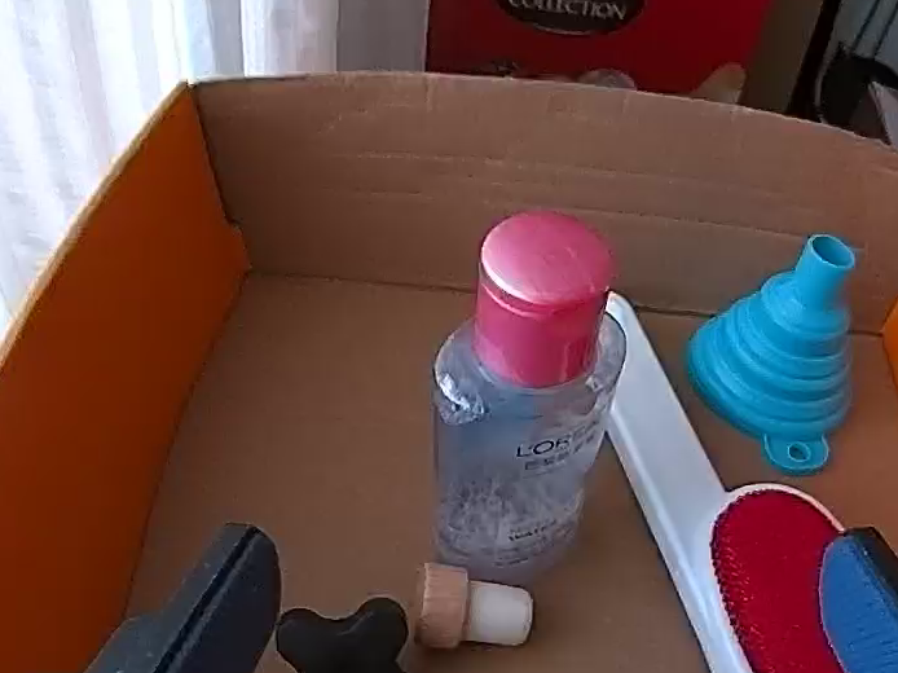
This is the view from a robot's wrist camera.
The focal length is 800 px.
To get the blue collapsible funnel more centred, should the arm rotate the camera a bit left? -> no
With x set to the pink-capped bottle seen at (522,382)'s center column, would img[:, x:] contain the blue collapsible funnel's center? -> yes
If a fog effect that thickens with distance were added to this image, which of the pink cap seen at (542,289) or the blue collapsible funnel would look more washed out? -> the blue collapsible funnel
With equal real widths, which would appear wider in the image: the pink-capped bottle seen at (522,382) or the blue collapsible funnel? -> the pink-capped bottle
